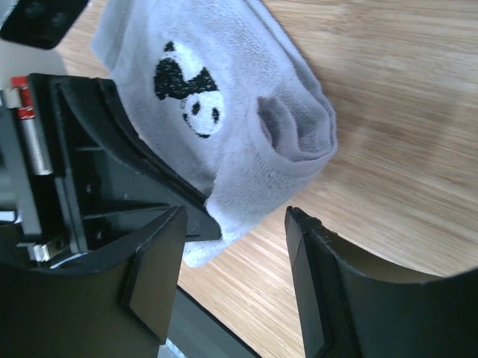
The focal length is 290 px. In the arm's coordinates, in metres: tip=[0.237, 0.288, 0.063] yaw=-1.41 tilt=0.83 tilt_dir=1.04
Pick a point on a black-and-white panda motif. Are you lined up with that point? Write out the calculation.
Black-and-white panda motif: at (188, 89)
Spot straight below the gripper: (243, 208)
Offset right in the image ≈ -0.069 m
Offset up in the image ≈ 0.055 m
Image right, in the arm's axes = (cos(yaw), sin(yaw)) = (cos(-1.41), sin(-1.41)) = (0.160, -0.987)
Image up, in the arm's axes = (-sin(yaw), cos(yaw)) = (0.987, 0.160)
Move = offset right × image right + offset up × image up = -0.069 × (0.160, -0.987) + 0.055 × (0.987, 0.160) = (0.043, 0.077) m
New position = tip + move = (0.237, 0.288) + (0.043, 0.077) = (0.280, 0.365) m
Length of the move = √(0.043² + 0.077²) = 0.088 m
Lined up (within 0.02 m)? 0.088 ≥ 0.02, so no
